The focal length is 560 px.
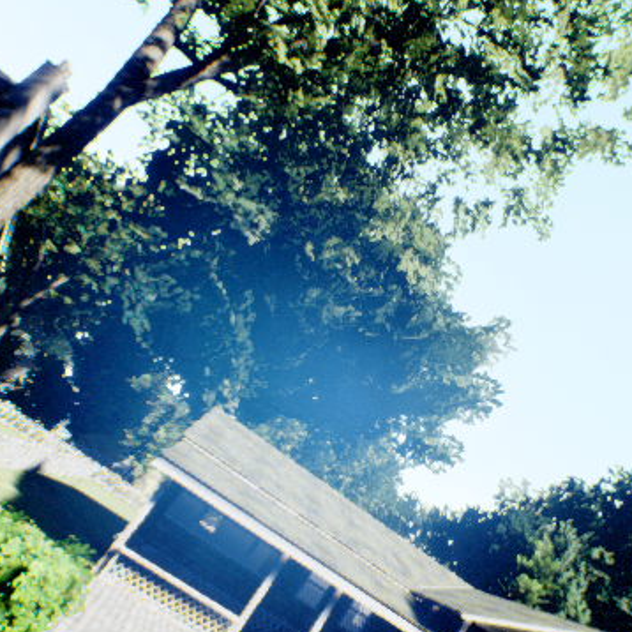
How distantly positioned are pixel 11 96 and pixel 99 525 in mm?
16065

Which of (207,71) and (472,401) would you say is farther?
(472,401)

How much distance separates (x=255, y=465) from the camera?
71.8ft

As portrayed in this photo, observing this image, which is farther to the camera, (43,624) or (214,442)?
(214,442)

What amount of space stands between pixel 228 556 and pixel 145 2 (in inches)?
614

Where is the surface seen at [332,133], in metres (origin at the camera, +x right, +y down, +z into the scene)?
(0.46, -3.61, 12.33)

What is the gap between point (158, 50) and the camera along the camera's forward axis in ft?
43.9

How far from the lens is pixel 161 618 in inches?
583

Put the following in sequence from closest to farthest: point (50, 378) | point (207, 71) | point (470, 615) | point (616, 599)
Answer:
point (207, 71)
point (470, 615)
point (616, 599)
point (50, 378)

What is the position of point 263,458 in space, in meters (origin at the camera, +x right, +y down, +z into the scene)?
(-2.09, 6.05, 23.69)

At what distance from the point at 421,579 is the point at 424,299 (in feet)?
102

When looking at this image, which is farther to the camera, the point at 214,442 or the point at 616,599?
the point at 616,599

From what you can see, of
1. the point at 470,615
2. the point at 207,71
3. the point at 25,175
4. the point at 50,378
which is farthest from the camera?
the point at 50,378

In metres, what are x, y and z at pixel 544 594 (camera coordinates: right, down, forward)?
(18.05, 22.09, 39.91)

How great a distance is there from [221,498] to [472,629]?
11089 mm

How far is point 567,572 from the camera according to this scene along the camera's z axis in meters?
43.8

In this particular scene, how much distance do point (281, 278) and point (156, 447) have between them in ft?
56.1

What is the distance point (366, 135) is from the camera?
19415 millimetres

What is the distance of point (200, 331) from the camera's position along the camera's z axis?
52617 millimetres

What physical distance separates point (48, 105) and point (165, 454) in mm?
14002

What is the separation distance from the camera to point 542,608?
4313cm

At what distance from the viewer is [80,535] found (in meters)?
19.5

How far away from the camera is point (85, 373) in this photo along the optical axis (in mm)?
59256
